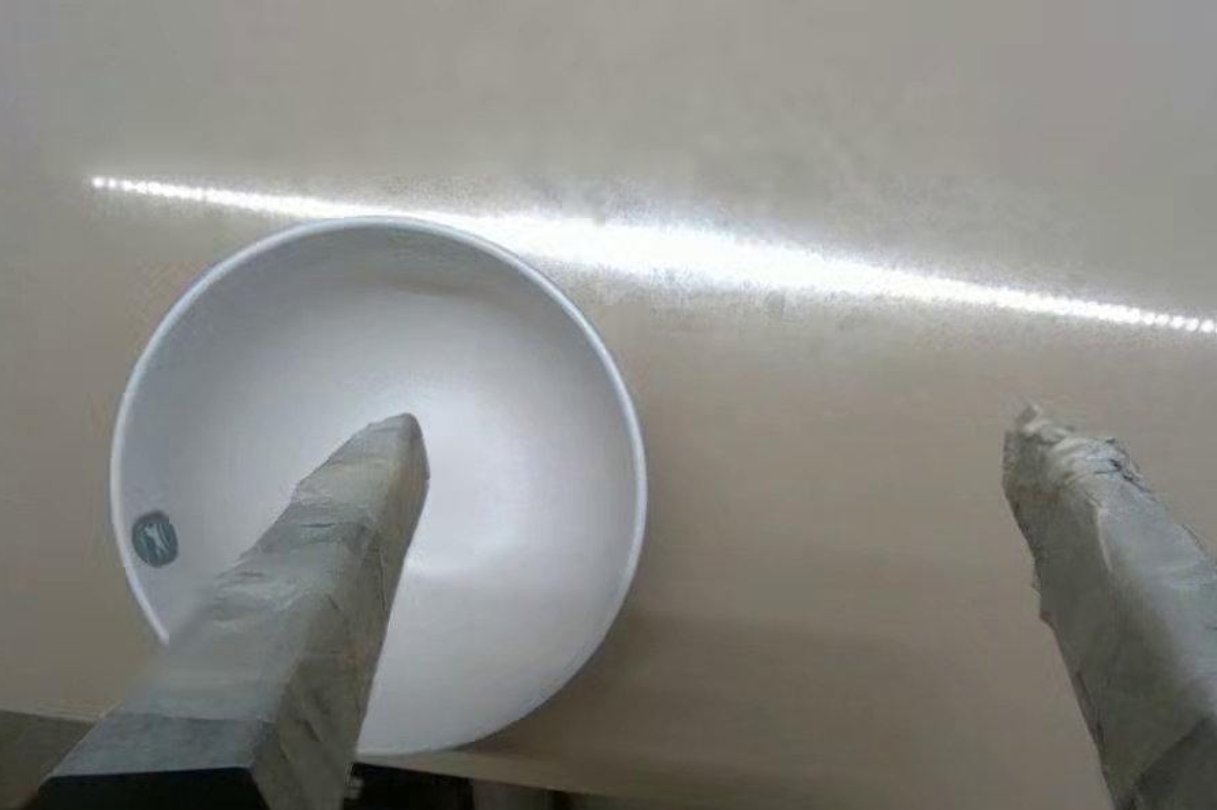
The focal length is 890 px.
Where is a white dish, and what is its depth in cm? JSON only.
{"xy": [373, 318], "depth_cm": 21.8}
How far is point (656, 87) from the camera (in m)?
0.24
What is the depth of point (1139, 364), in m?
0.24
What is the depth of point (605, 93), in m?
0.24
